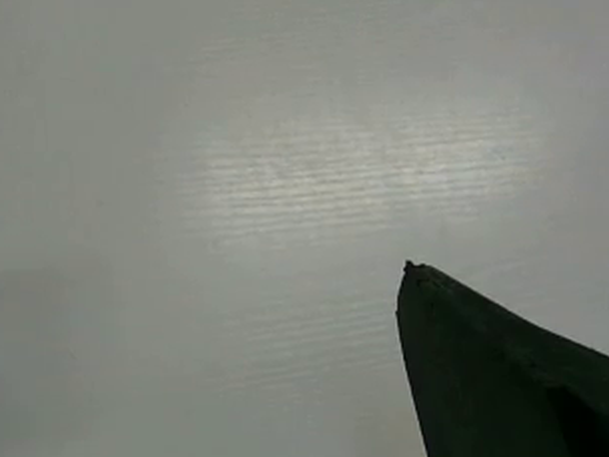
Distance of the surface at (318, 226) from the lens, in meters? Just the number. 0.384
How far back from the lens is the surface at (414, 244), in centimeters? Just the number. 39.9
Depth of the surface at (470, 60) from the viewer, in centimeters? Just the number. 40.7
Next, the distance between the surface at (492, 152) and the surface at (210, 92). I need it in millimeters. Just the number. 147
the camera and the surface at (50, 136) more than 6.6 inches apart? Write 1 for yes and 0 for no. 1
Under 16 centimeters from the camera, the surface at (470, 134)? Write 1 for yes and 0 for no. 0
